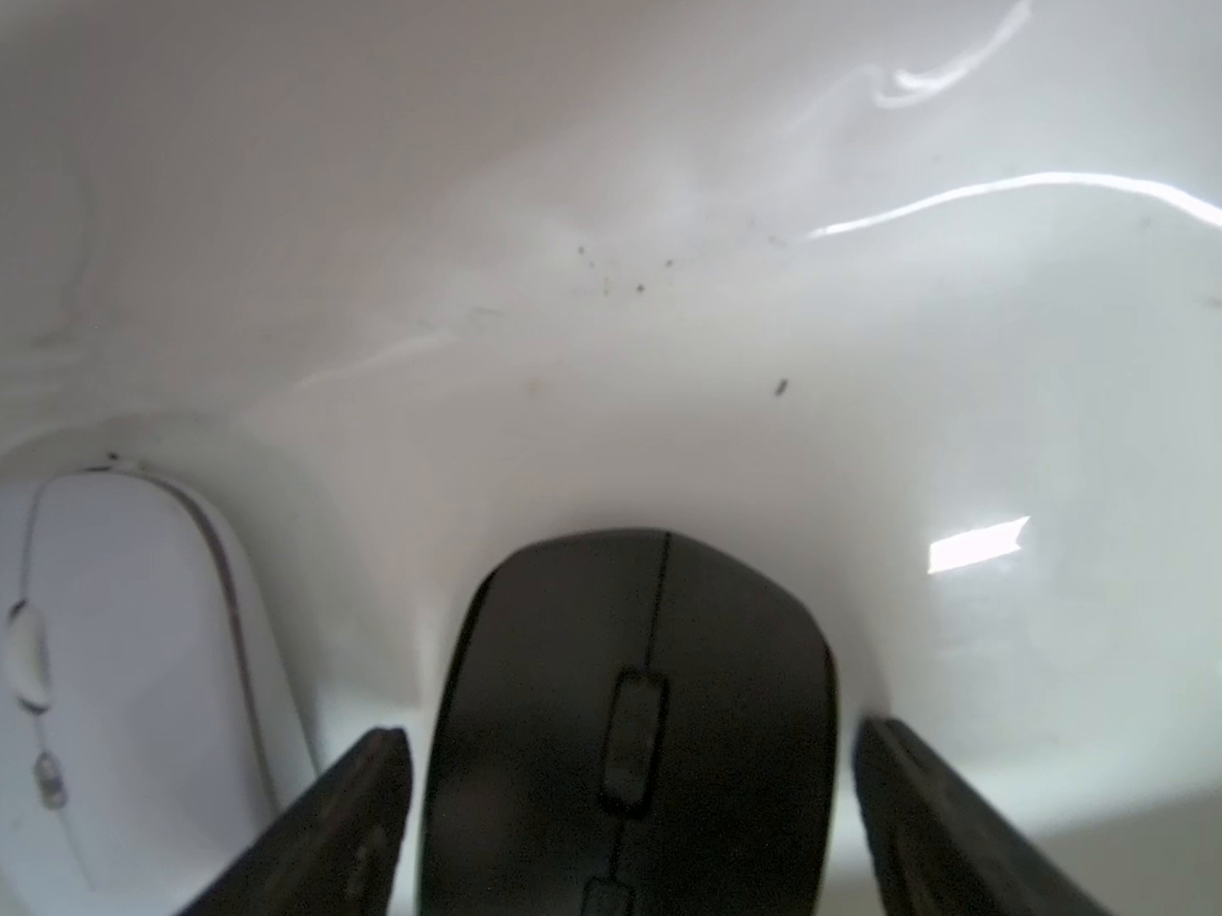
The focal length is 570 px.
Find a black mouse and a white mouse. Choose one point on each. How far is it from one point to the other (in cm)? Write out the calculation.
Black mouse: pixel (628, 787), depth ≈ 7.6 cm
White mouse: pixel (123, 724), depth ≈ 8.6 cm
Difference in the image plane ≈ 7.7 cm
Depth difference = 8.6 - 7.6 = 1.0 cm
Total distance = √(difference in the image plane² + depth difference²) = √(7.7² + 1.0²) = 7.8 cm
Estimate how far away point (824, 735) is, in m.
0.080
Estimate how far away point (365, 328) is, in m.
0.084
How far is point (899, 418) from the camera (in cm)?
7.8
